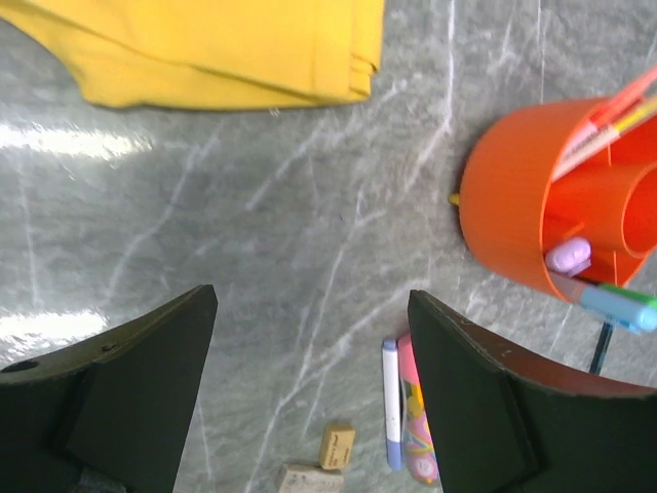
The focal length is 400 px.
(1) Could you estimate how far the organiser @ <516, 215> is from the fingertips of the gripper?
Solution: 18 cm
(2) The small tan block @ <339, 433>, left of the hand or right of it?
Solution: right
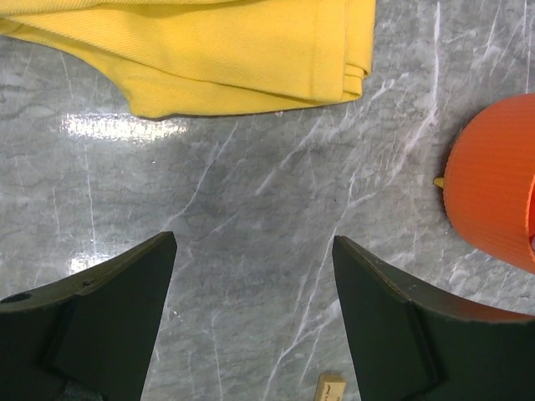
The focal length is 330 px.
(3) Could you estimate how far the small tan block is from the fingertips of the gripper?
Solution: 22 cm
